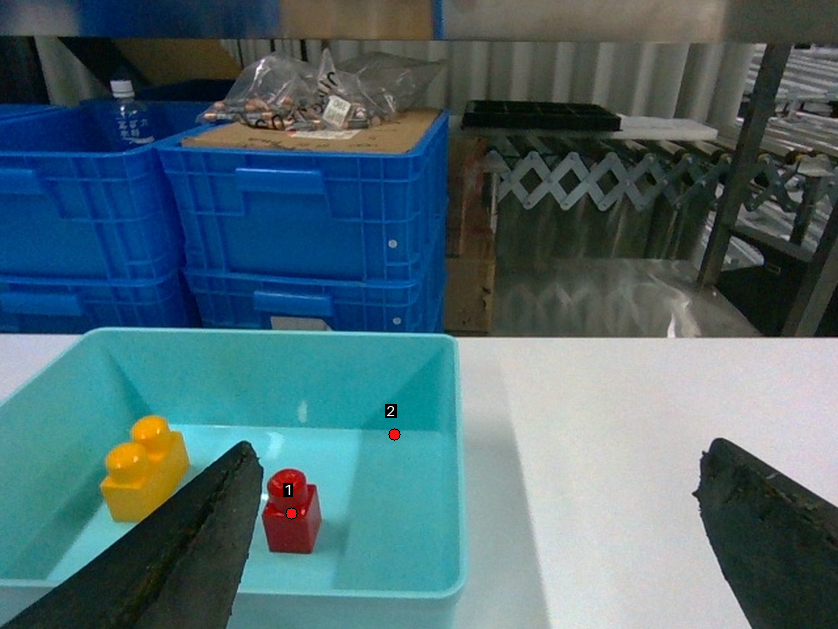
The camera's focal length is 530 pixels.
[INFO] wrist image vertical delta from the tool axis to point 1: Down by 21.5 cm.
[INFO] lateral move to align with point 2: Left by 4.3 cm.
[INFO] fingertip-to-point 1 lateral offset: Left by 10.2 cm.
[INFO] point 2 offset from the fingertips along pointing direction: 28.9 cm.
